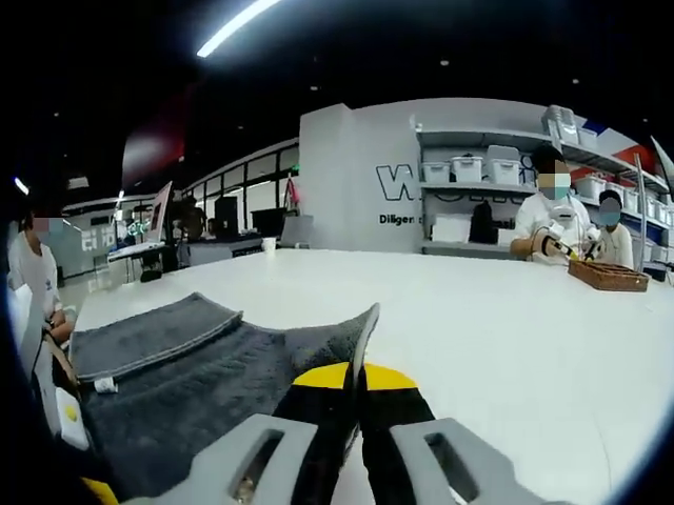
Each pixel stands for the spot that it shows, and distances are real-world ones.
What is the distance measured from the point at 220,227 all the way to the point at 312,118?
2069 mm

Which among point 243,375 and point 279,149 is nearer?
point 243,375

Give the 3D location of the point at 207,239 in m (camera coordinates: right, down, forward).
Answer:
(-2.081, -0.362, 2.814)

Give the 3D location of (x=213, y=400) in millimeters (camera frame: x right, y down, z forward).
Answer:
(-128, 130, 153)

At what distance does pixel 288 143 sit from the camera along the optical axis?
12.358ft

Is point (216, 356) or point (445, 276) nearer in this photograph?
point (216, 356)

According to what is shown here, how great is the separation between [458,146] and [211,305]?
8.947 feet

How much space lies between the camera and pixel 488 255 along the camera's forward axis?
2.132 m

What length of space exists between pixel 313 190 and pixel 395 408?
10.116 feet

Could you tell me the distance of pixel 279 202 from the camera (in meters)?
4.061

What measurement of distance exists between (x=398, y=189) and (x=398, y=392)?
9.245ft

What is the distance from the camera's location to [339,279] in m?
0.615

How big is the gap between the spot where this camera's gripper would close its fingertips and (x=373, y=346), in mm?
155

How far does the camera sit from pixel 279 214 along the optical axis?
319.2 cm

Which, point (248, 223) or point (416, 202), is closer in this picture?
point (416, 202)

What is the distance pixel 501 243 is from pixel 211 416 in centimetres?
244.4

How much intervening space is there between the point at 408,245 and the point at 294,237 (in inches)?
56.95

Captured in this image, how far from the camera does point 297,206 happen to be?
2972 mm

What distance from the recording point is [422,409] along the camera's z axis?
0.210 ft

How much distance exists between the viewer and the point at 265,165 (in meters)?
4.107

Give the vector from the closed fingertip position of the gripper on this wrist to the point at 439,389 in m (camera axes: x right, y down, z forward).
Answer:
(0.077, 0.068, 0.052)

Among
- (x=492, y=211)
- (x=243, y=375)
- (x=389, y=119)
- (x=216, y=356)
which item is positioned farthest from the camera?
(x=389, y=119)

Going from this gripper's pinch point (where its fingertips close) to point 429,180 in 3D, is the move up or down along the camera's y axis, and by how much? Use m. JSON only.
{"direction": "up", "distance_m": 0.899}

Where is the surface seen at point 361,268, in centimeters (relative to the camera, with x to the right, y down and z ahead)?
(4.4, 1.7, 74.3)

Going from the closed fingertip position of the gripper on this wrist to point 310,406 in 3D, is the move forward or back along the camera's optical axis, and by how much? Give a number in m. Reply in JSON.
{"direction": "back", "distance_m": 0.060}

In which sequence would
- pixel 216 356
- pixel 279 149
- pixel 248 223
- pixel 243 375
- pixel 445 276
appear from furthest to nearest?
1. pixel 248 223
2. pixel 279 149
3. pixel 445 276
4. pixel 216 356
5. pixel 243 375

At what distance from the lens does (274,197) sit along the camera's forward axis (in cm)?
413.2
